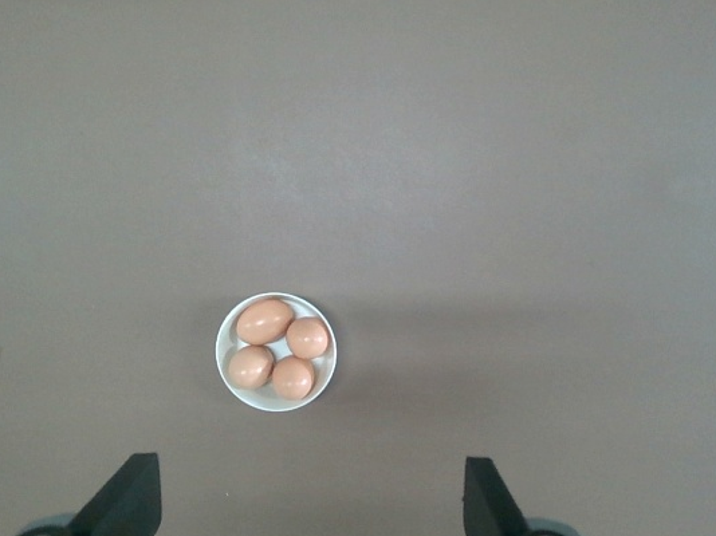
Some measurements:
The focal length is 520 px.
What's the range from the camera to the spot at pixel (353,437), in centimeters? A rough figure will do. Depth: 56cm.
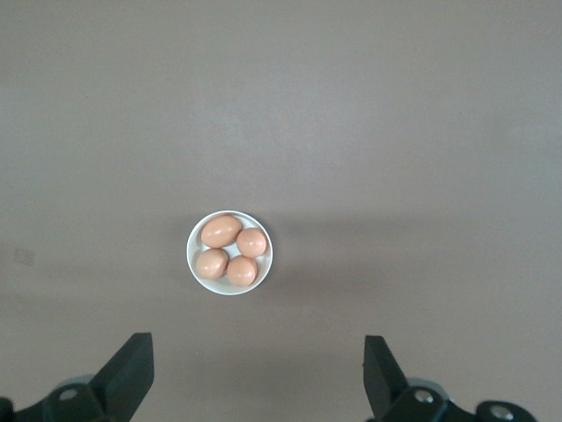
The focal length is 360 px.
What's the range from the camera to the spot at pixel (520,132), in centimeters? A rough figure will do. Depth: 51cm.
